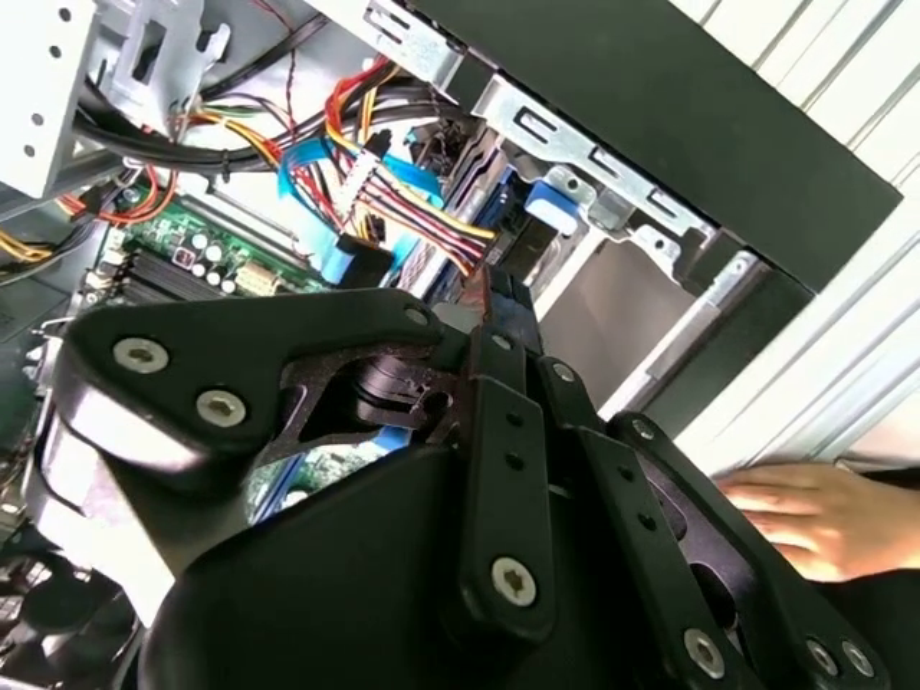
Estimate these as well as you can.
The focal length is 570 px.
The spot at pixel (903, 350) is zero inches above the table.
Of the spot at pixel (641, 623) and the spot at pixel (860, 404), the spot at pixel (641, 623) is higher.
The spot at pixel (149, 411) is eleven inches above the table.
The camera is thirteen inches above the table.
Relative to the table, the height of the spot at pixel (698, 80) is seven inches.
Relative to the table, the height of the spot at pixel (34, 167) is six inches.
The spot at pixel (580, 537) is eleven inches above the table.
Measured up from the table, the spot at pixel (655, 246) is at six inches.
